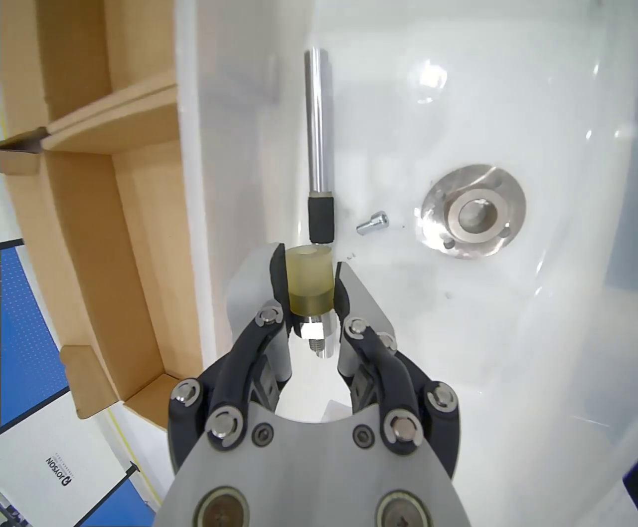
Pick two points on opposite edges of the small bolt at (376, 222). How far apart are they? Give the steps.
True size ≈ 2.4 cm
Opposite edges: (357, 232), (387, 217)
Apparent size = sqrt((387 - 357)^2 + (232 - 217)^2) = 34 px
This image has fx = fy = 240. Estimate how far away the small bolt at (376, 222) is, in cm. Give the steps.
Distance = focal length * true size / apparent size = 240 * 2.4 / 34 = 16.9 cm
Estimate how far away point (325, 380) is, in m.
0.233
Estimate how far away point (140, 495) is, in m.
2.579
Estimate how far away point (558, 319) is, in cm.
14.0
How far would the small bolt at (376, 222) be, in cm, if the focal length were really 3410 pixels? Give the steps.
Distance = focal length * true size / apparent size = 3410 * 2.4 / 34 = 240.7 cm
